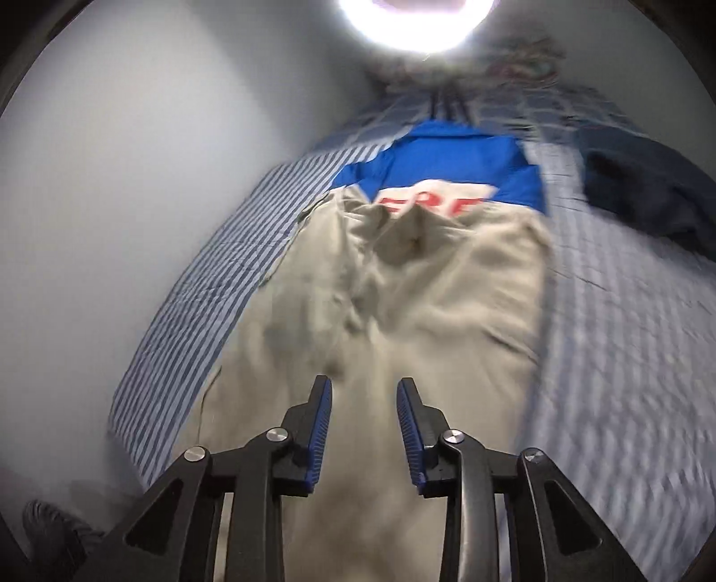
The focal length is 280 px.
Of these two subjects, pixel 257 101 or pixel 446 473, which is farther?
pixel 257 101

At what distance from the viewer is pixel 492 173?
320mm

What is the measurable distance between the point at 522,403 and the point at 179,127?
66.9 cm

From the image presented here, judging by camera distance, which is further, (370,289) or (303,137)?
(303,137)

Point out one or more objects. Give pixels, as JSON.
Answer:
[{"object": "dark blue cloth", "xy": [648, 197]}, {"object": "bright round lamp", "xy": [415, 22]}]

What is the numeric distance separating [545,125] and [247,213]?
0.707 metres

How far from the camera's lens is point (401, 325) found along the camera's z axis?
0.232 metres

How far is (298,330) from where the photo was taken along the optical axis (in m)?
0.254

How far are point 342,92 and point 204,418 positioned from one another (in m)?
1.024

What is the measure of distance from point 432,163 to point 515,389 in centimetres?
35.0

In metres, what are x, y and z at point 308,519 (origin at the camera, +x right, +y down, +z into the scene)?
(-0.042, 0.174, 0.175)

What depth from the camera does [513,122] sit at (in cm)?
46.0

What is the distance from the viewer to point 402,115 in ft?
2.071

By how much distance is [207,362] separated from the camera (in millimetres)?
320

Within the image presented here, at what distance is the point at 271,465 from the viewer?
6.6 centimetres

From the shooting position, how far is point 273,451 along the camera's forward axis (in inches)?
2.79

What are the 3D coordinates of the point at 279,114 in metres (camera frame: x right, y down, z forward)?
(-0.213, -0.508, 0.574)

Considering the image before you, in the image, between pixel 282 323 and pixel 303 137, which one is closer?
pixel 282 323
